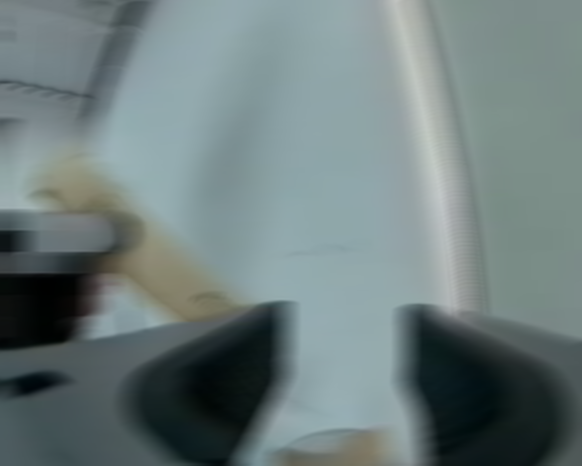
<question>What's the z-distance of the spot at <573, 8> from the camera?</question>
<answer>138 mm</answer>
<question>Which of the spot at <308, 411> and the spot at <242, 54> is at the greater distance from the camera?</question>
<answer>the spot at <242, 54></answer>
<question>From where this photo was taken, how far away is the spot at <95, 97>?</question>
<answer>2916 mm</answer>
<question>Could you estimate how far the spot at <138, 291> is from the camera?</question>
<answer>186 mm</answer>
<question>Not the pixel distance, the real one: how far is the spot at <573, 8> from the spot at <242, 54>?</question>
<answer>514 mm</answer>
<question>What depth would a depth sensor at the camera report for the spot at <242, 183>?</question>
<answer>407 mm</answer>
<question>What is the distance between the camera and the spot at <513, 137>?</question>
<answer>230 mm</answer>
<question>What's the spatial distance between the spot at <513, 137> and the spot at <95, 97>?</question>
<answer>4179 mm</answer>
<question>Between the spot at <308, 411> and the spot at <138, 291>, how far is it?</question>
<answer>267 mm</answer>
